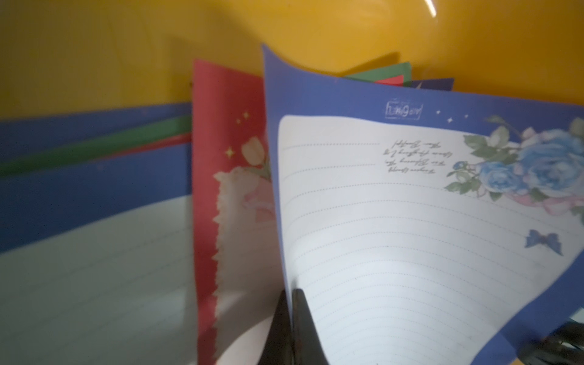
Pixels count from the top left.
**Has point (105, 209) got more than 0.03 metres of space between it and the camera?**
yes

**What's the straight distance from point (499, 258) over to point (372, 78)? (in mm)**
It comes to 112 millimetres.

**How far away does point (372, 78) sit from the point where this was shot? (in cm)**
Its depth is about 8.9 centimetres.

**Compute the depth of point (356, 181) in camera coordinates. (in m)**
Estimated at 0.096 metres.

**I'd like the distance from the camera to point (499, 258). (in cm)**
I'd estimate 10.8 centimetres.

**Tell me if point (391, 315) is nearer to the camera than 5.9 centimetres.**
no

